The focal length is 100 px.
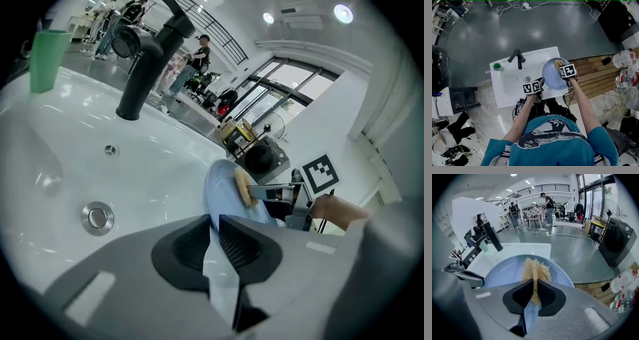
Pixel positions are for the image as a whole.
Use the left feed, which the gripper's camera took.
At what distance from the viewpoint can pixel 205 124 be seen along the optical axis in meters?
2.208

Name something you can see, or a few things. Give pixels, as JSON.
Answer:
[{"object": "drain", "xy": [97, 217]}]

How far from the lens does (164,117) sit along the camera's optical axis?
205mm

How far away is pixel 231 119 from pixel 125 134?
9.325ft

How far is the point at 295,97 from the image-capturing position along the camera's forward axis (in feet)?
6.825

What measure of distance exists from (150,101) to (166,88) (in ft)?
4.013

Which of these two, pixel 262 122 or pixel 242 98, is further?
pixel 242 98

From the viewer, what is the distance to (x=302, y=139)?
169.4cm

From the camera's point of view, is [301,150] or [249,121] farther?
[249,121]

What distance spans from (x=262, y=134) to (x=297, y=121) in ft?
3.043

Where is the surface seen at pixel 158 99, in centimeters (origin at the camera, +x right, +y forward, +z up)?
(-86.8, 130.8, 109.0)

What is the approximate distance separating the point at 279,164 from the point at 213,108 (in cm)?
378.0

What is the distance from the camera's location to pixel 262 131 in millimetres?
2665

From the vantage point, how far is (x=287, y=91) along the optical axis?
2237 mm

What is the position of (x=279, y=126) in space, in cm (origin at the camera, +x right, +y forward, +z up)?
(175.6, 226.1, 108.0)

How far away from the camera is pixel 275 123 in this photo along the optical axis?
2403mm

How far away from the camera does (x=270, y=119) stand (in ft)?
8.533

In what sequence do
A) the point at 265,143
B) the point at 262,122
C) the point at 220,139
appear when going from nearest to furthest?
1. the point at 265,143
2. the point at 220,139
3. the point at 262,122
